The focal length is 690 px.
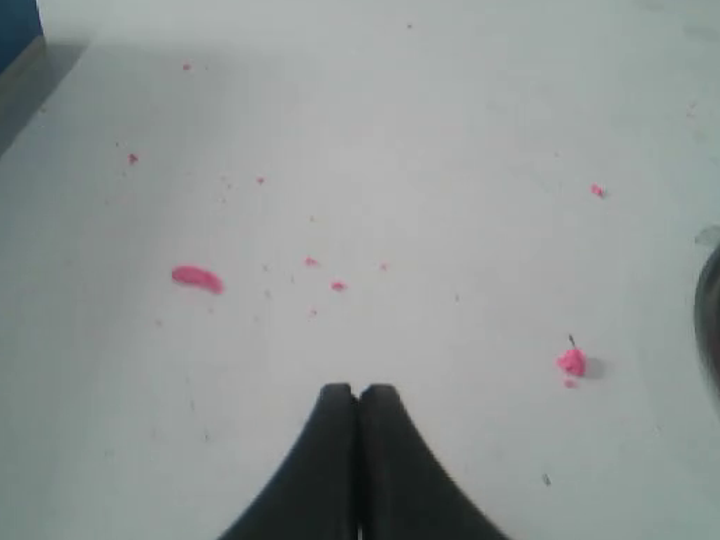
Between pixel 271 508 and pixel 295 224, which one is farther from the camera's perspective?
pixel 295 224

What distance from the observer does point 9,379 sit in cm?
27.3

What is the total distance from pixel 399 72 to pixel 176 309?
281 mm

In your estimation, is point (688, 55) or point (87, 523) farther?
point (688, 55)

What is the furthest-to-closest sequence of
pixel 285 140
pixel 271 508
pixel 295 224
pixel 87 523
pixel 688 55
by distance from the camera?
1. pixel 688 55
2. pixel 285 140
3. pixel 295 224
4. pixel 87 523
5. pixel 271 508

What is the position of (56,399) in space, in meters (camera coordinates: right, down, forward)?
(-0.117, 0.050, 0.268)

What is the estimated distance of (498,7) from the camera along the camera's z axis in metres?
0.611

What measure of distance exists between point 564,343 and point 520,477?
0.244ft

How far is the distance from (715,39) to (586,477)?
1.552 feet

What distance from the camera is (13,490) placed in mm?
240

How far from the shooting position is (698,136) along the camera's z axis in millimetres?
460

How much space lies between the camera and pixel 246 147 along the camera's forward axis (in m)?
0.413

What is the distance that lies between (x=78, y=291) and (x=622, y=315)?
25.1 cm

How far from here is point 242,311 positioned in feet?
1.016

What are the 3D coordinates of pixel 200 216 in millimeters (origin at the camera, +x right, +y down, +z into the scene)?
(-84, -28, 359)

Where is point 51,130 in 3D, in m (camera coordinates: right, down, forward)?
(-0.186, -0.084, 0.412)

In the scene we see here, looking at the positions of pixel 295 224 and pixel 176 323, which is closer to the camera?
pixel 176 323

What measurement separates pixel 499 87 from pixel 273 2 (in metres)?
0.225

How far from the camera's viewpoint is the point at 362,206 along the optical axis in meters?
0.376

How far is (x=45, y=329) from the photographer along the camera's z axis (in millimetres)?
294

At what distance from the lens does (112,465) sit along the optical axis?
24.9 centimetres

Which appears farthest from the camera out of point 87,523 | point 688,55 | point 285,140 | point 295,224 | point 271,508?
point 688,55

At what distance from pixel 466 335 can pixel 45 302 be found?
0.188 m
